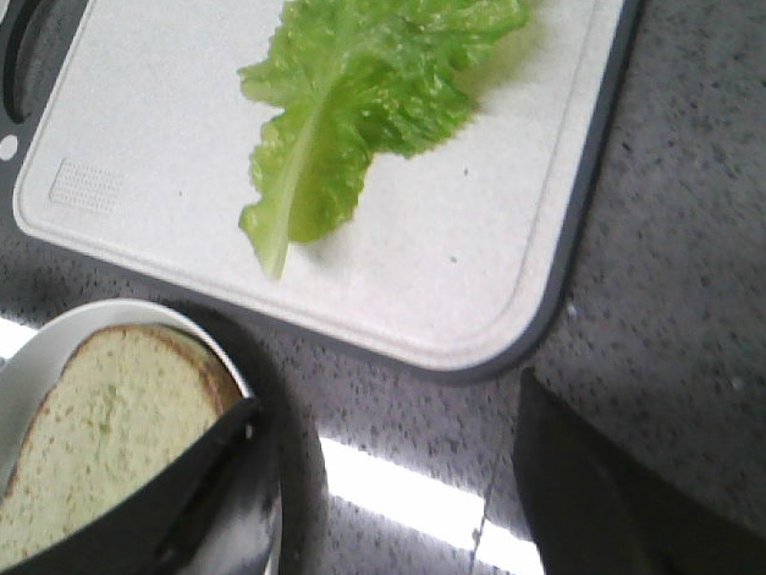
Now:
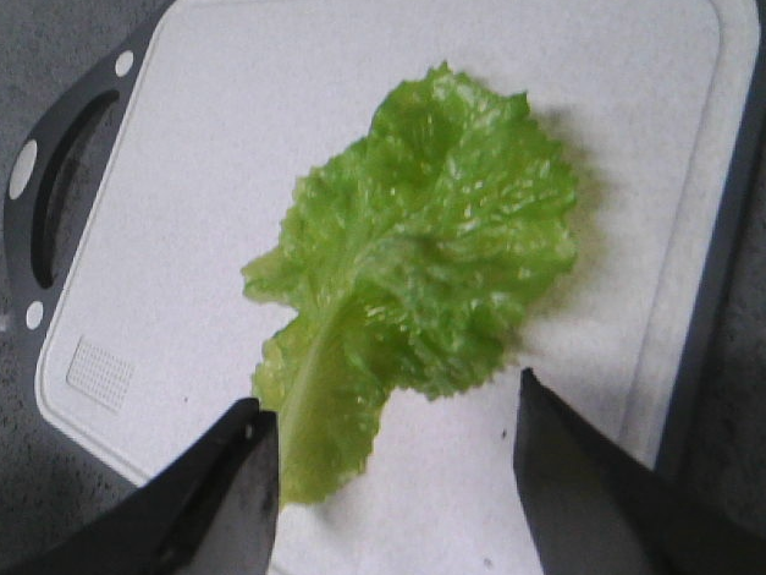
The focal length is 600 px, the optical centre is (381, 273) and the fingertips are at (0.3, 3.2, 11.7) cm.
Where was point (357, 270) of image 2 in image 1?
[348, 54]
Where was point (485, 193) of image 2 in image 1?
out of view
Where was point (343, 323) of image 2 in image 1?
[335, 103]
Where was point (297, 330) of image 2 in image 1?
[291, 116]
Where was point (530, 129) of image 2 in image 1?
out of view
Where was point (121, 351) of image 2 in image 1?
[109, 165]
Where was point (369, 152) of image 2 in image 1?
out of view
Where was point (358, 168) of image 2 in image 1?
out of view
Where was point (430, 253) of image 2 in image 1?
[414, 30]
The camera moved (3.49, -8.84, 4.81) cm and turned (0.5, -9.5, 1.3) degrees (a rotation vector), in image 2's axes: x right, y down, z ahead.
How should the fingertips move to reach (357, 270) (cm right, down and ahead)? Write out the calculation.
Same point in image 1: (348, 54)
Lens distortion: small
With the camera's turn undone = (348, 54) rotated by (-0.5, 9.5, -1.3) degrees = (443, 59)
Shift in y = 59 - 270 = -211 px
Pixels from centre = 59 - 273 = -214 px
Depth = (focal length × move down - pixels from centre × move ahead) / shift = (600 × (-8.84) - (-214) × 4.81) / (-211) = (-5304 - (-1029.34)) / (-211) = -4274.66 / (-211) = 20.3 cm
Right of the camera = (x - centre x) × depth / focal length = (357 - 381) × 20.3 / 600 = -0.8 cm
Down from the camera = (y - centre y) × depth / focal length = (270 - 273) × 20.3 / 600 = -0.1 cm
From the fingertips = (right, down, depth) - fingertips = (-0.8, -0.1, 20.3) - (0.3, 3.2, 11.7) = (-1.1, -3.3, 8.6) cm
Would closing now pinch that exact spot? no
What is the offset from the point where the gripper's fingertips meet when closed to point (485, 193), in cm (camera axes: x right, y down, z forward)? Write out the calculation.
Same point in image 1: out of view, so can't triangulate
Depth ≈ 18.0 cm
Right of the camera = (x - centre x) × depth / focal length = (485 - 381) × 18.0 / 600 = 3.1 cm
Down from the camera = (y - centre y) × depth / focal length = (193 - 273) × 18.0 / 600 = -2.4 cm
From the fingertips = (right, down, depth) - fingertips = (3.1, -2.4, 18.0) - (0.3, 3.2, 11.7) = (2.8, -5.6, 6.3) cm
Would closing now pinch that exact spot? no
